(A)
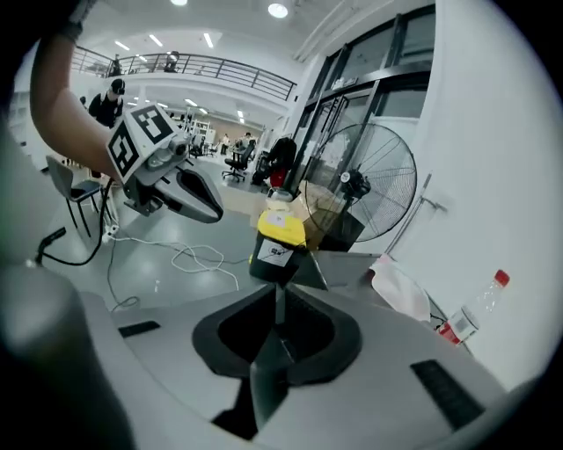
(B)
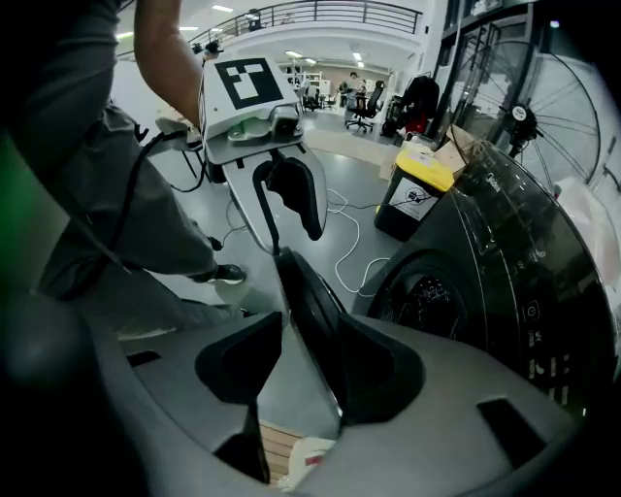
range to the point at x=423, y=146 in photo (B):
91 centimeters
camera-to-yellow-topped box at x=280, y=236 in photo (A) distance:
94 centimeters
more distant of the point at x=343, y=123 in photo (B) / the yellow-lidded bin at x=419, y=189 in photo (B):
The point at x=343, y=123 in photo (B)
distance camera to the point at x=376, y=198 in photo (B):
133 centimeters
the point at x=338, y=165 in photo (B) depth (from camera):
162 centimeters
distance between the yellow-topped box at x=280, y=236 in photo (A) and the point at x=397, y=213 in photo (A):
78 centimeters
